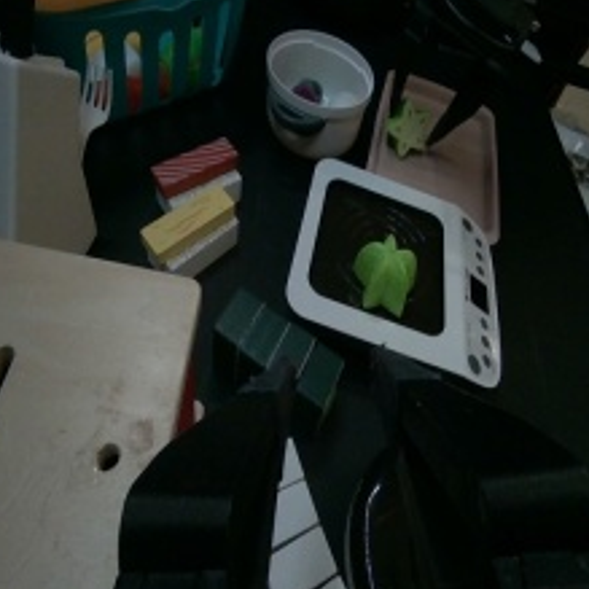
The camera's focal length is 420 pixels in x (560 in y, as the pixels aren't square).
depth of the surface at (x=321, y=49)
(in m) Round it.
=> 0.46
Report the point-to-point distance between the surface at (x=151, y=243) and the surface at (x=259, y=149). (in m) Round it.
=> 0.16
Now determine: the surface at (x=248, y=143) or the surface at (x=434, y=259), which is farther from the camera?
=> surface at (x=248, y=143)
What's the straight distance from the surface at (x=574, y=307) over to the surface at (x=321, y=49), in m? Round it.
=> 0.33
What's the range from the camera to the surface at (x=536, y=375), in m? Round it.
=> 0.35
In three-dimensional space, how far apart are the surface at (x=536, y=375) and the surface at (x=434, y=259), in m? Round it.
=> 0.12
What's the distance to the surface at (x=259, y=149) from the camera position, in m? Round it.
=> 0.44
